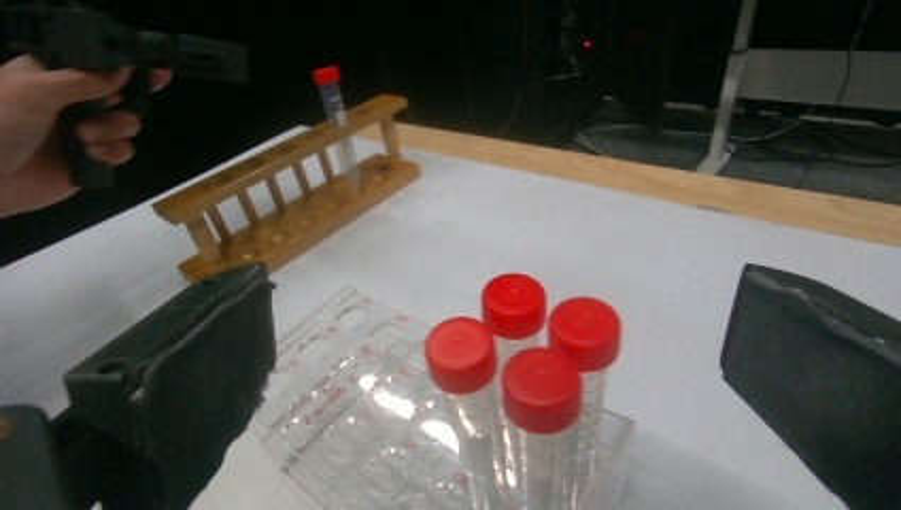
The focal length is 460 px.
Q1. How wide must the gripper open to fit around the red cap near (542, 381)? Give it in cm. Answer in a sentence.
A1. The red cap near (542, 381) is roughly 1.9 cm across.

Q2. Which would the camera see as farther away: the wooden rack near (283, 232) or the red cap near (542, 381)? Answer in a sentence.
A2. Given the wooden rack near (283, 232) and the red cap near (542, 381), the farther one from the lens is the wooden rack.

